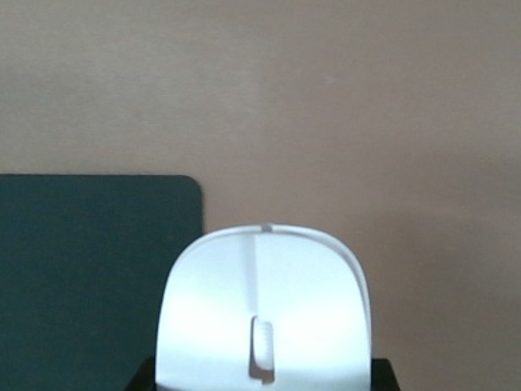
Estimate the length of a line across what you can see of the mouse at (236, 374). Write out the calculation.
Physical size: about 5.5 cm
Opposite edges: (155, 375), (370, 373)
Size in the image = sqrt((370 - 155)^2 + (375 - 373)^2) = 215 px
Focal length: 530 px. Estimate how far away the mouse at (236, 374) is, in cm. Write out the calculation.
Depth = focal length * physical size / size in the image = 530 * 5.5 / 215 = 13.6 cm
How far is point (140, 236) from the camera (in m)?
0.279
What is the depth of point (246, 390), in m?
0.134
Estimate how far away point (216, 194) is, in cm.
27.4
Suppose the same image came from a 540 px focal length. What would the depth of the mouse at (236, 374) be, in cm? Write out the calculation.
Depth = focal length * physical size / size in the image = 540 * 5.5 / 215 = 13.8 cm
